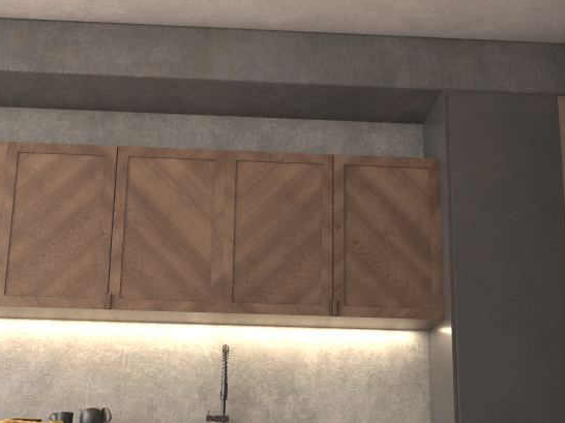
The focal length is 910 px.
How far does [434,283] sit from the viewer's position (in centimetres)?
468

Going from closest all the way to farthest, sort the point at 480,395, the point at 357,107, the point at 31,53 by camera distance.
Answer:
the point at 480,395 < the point at 31,53 < the point at 357,107

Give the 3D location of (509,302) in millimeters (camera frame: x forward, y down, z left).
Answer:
(4526, 450, -1119)

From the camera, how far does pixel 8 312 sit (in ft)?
15.3

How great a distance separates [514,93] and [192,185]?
69.5 inches

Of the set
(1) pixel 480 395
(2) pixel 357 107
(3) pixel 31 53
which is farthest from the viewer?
(2) pixel 357 107

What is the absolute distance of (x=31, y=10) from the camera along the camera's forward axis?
4694mm

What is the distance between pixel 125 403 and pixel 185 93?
5.51 ft

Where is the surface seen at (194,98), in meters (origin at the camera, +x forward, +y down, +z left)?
(5.00, -0.62, 0.48)

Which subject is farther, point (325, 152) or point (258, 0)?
point (325, 152)

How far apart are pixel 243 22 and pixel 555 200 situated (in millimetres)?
1847

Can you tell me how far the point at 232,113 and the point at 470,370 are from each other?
1.94 metres

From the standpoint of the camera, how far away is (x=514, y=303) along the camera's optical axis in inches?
178

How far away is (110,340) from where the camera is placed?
15.8 ft

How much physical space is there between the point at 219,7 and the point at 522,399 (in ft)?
8.01

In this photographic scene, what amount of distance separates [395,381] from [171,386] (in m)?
1.19

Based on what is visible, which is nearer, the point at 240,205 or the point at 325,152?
the point at 240,205

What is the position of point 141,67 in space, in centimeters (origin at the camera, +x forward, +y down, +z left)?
(474, -75, 73)

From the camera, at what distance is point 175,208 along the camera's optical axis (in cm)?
469

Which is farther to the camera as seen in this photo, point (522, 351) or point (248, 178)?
point (248, 178)

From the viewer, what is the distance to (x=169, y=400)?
4756mm

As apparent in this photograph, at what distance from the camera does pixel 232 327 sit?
16.0ft

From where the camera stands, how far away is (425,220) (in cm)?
478
